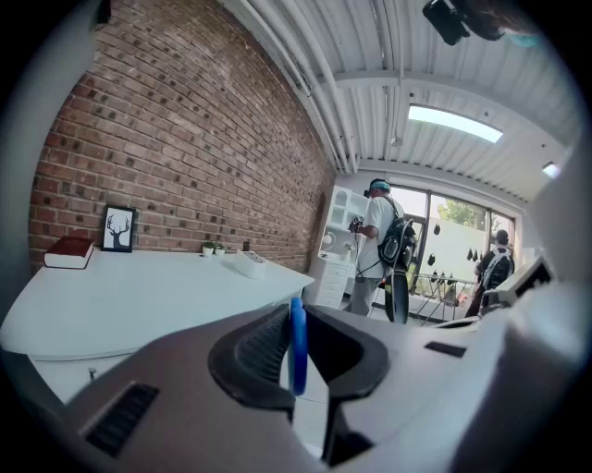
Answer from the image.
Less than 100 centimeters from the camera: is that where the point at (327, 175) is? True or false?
false
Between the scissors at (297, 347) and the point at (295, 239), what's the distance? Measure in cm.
about 188.7 centimeters
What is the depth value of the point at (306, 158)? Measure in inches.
about 68.1 inches
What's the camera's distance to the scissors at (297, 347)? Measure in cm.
about 7.4 centimeters
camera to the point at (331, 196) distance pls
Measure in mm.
about 2224 millimeters
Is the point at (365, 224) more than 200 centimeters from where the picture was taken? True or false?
false
